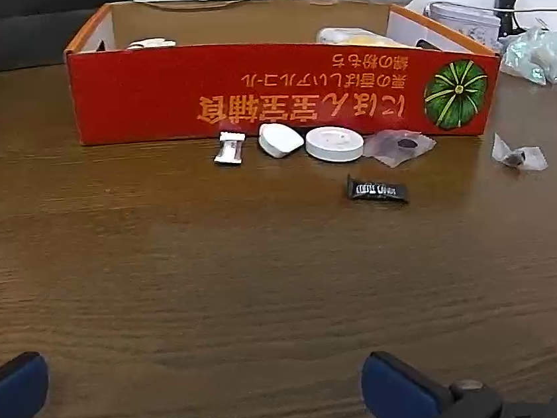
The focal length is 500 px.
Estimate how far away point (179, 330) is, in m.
0.202
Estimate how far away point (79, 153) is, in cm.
34.3
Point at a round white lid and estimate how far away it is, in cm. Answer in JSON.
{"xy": [328, 143], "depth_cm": 32.4}
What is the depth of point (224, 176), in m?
0.307
